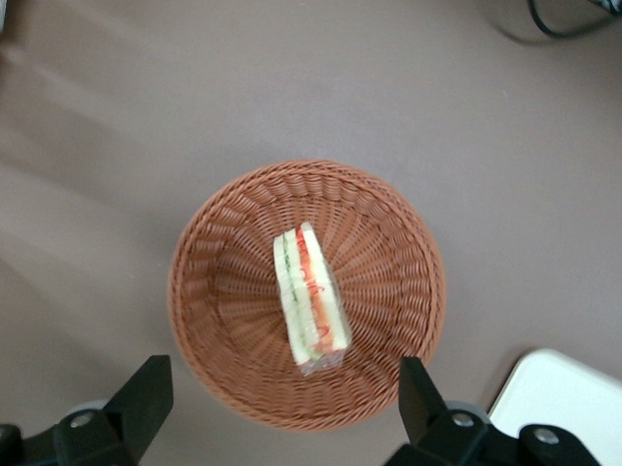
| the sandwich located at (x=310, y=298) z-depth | 14.2 inches |
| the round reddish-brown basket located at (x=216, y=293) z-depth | 17.8 inches |
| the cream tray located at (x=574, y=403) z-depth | 18.2 inches |
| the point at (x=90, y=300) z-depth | 18.3 inches |
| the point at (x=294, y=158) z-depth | 17.6 inches |
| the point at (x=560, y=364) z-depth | 18.0 inches |
